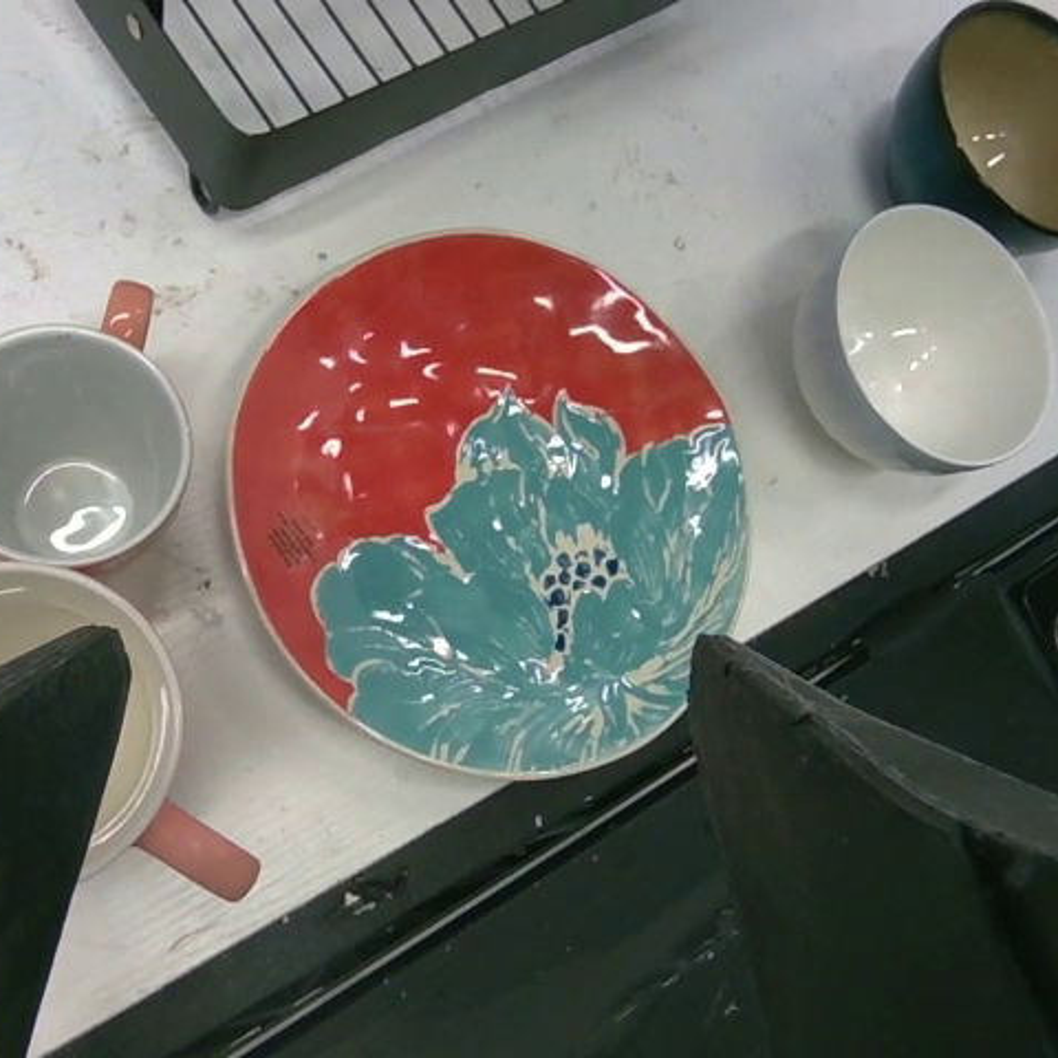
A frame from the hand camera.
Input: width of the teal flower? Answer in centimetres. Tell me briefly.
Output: Best guess: 16 centimeters.
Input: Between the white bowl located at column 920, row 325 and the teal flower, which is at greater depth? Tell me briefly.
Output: The white bowl sits farther back.
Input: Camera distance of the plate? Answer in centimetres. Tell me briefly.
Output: Approximately 38 centimeters.
